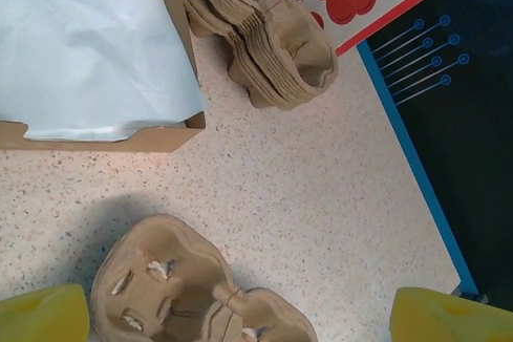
Question: Where do I need to move, side to side and up and down, to be pointing at the two-cup pulp carrier located at (201,320)?
(a) left 0.028 meters; down 0.179 meters
(b) right 0.028 meters; down 0.179 meters
(c) left 0.028 meters; up 0.179 meters
(d) right 0.028 meters; up 0.179 meters
Answer: (a) left 0.028 meters; down 0.179 meters

Question: From the camera, how far is the two-cup pulp carrier located at (201,320)?
(a) 0.310 meters
(b) 0.590 meters
(c) 1.124 meters
(d) 0.163 meters
Answer: (a) 0.310 meters

